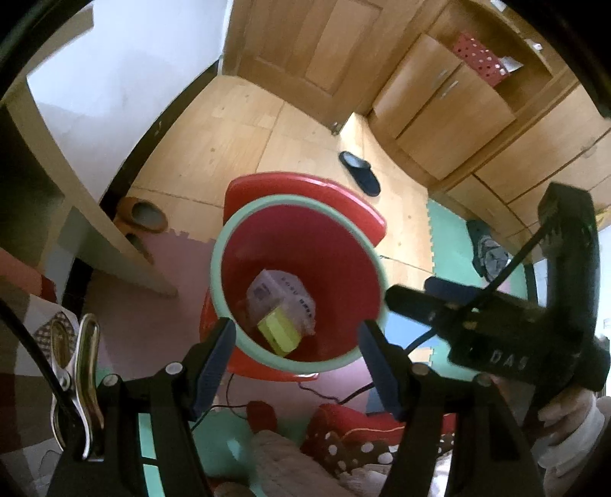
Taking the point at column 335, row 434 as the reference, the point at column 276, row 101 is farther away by 0.668 metres.
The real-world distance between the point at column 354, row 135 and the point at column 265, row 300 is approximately 1.116 metres.
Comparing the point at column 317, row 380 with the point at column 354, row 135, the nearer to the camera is the point at column 317, row 380.
